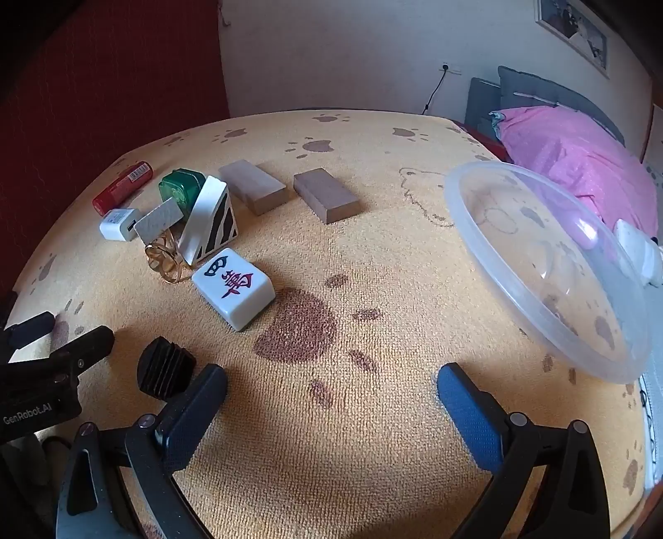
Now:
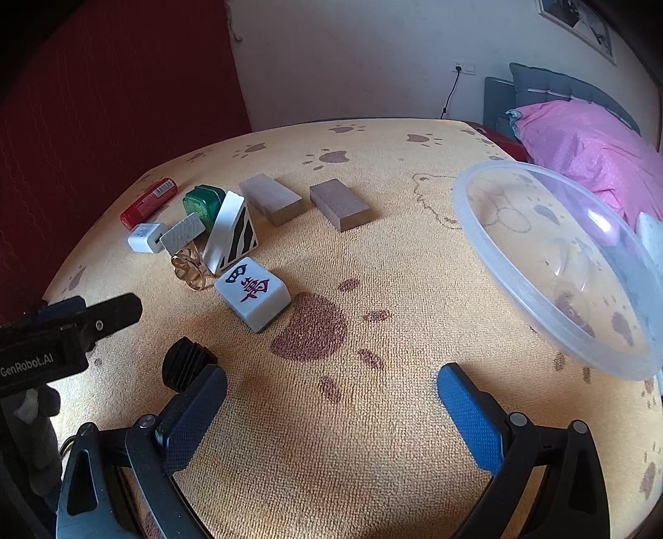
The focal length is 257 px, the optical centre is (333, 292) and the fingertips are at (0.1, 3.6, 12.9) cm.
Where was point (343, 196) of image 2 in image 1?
[329, 187]
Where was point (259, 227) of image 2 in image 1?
[239, 216]
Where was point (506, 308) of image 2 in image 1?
[495, 309]
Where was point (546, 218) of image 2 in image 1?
[532, 221]
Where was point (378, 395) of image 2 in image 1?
[372, 399]
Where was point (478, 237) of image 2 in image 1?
[472, 235]
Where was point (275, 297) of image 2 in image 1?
[259, 293]
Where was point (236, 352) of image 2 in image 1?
[217, 353]
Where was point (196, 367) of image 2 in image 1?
[175, 370]
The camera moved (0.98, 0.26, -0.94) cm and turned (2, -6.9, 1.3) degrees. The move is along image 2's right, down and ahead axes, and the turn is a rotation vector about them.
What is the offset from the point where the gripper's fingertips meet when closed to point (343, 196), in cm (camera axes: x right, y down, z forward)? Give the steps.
In image 1: (329, 187)
Lens distortion: too large to triangulate
Depth ≈ 19.6 cm
Right of the camera ≈ 0.9 cm
Down from the camera ≈ -7.7 cm
Offset = (right, down, depth) - fingertips = (0.9, -7.7, 19.6) - (0.1, 3.6, 12.9) = (0.8, -11.3, 6.7) cm
Would closing now pinch that exact spot? no
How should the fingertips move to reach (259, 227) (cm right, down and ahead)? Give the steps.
In image 1: (239, 216)
Lens distortion: too large to triangulate
Depth ≈ 20.6 cm
Right of the camera ≈ -6.2 cm
Down from the camera ≈ -5.5 cm
Offset = (right, down, depth) - fingertips = (-6.2, -5.5, 20.6) - (0.1, 3.6, 12.9) = (-6.3, -9.1, 7.7) cm
Would closing now pinch that exact spot? no
